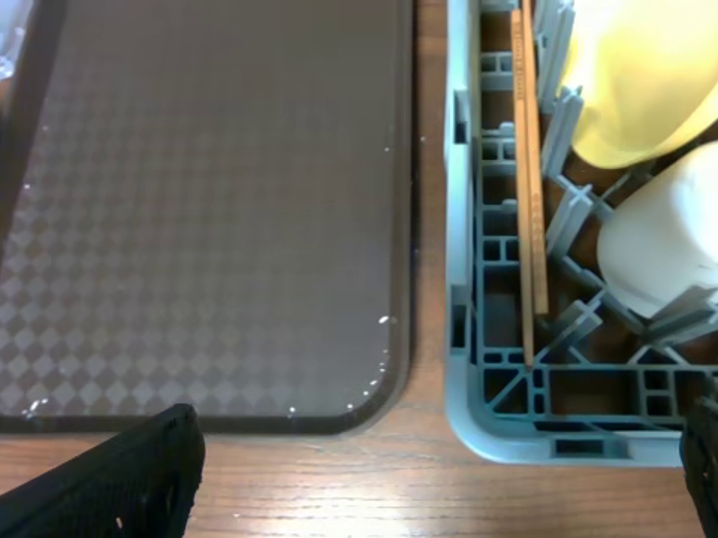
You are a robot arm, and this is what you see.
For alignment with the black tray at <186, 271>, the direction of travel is left.
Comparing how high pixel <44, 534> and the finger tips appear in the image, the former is lower.
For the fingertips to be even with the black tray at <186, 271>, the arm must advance 8.4 in.
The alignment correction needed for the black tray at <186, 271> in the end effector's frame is 6.4 in left and 2.5 in down.
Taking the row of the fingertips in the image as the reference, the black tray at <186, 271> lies above it.
